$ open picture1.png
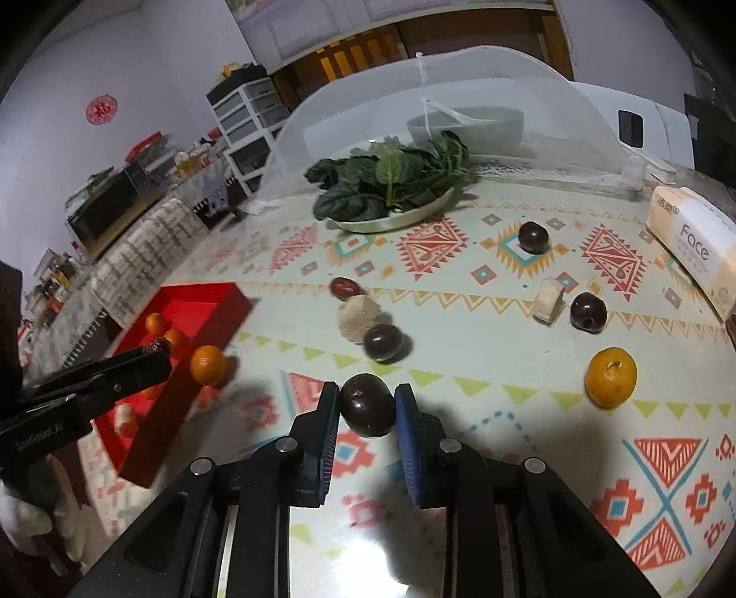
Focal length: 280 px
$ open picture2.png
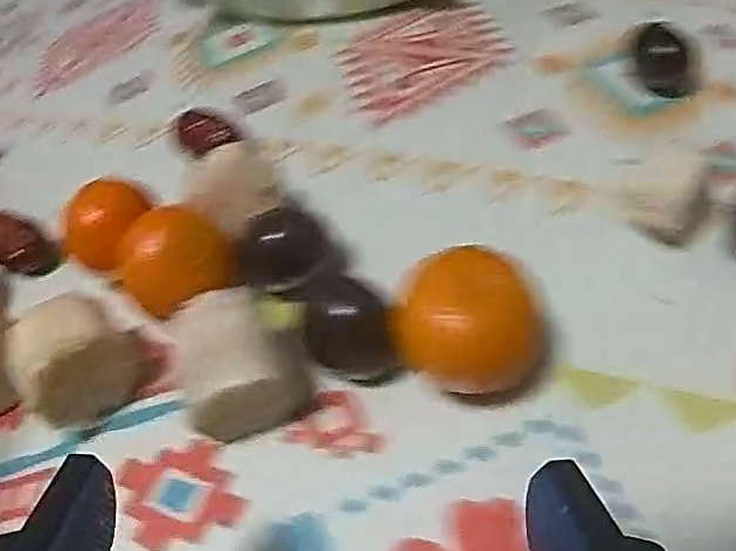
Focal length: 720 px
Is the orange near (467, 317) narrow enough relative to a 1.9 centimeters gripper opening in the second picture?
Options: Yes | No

No

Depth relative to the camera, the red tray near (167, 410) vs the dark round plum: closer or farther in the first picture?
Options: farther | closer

farther

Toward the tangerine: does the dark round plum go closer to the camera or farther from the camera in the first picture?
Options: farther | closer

farther

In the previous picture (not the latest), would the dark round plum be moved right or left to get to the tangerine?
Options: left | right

left

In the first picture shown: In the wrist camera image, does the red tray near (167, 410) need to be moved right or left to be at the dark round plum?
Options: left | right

right

